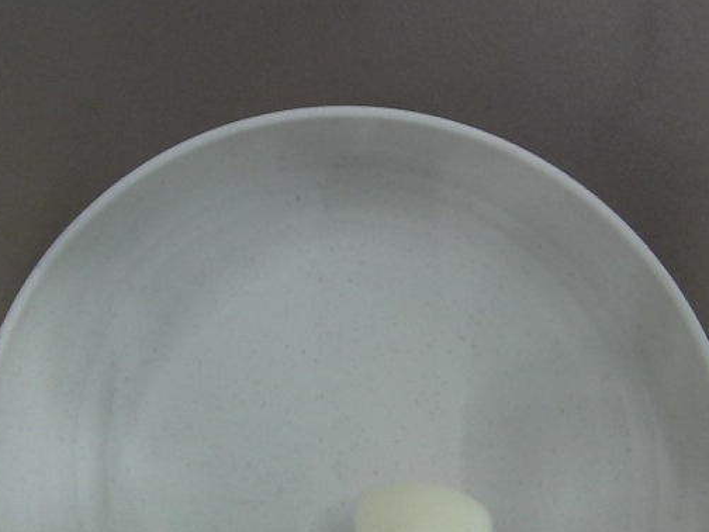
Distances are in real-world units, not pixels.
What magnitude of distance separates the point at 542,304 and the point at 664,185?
49mm

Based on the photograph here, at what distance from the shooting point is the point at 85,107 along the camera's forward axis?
7.96 inches

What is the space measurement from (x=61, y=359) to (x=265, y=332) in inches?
2.24

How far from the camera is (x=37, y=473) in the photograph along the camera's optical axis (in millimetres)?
184

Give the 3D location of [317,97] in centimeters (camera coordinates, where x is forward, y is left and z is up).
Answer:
(19.4, 1.1, 5.0)

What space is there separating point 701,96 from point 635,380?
8.3cm

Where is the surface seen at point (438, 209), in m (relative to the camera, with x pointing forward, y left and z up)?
(0.184, -0.024, 0.016)

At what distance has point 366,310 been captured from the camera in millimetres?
189

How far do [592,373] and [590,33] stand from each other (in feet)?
0.319

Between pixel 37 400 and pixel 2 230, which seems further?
pixel 2 230

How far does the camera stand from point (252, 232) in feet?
0.620

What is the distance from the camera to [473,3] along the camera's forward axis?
0.189 m

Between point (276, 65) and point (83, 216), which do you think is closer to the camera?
point (83, 216)

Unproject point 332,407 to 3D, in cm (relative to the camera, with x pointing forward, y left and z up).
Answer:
(19.1, 0.6, -4.1)

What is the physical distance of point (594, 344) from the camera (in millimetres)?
179

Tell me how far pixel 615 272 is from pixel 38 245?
0.170 meters

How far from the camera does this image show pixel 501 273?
0.603 feet

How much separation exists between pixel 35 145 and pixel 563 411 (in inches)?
7.00

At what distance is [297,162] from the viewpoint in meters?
0.180

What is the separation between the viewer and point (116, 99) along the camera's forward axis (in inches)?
7.91

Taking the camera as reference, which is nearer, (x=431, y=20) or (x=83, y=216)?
(x=83, y=216)
